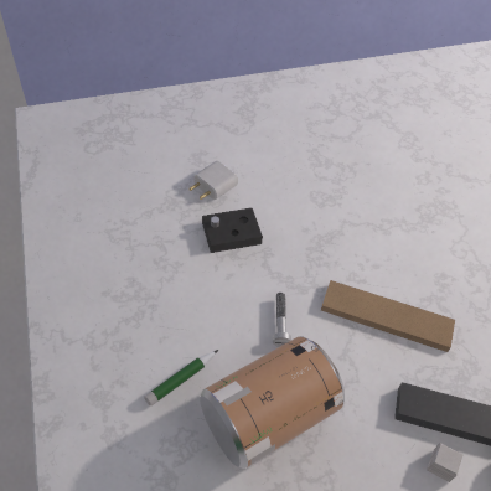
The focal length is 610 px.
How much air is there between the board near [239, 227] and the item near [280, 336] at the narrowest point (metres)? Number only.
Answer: 0.075
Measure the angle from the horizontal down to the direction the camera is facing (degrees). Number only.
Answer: 52
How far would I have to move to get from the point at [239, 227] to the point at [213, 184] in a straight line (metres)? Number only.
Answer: 0.070
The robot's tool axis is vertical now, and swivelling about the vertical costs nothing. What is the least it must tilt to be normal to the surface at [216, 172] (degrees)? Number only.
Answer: 1
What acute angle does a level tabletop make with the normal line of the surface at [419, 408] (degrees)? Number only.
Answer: 90
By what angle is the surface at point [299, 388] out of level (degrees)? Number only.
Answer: 23
